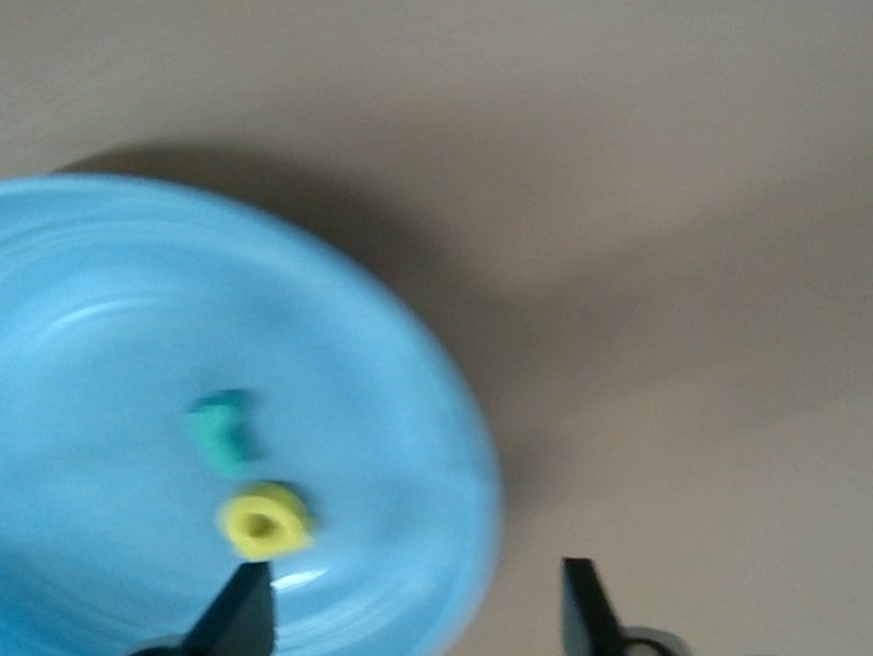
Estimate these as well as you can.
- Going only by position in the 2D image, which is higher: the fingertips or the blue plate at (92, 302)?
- the blue plate at (92, 302)
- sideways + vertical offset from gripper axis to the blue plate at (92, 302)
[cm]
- left by 9.3 cm; up by 7.2 cm
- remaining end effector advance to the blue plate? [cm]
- about 2.3 cm
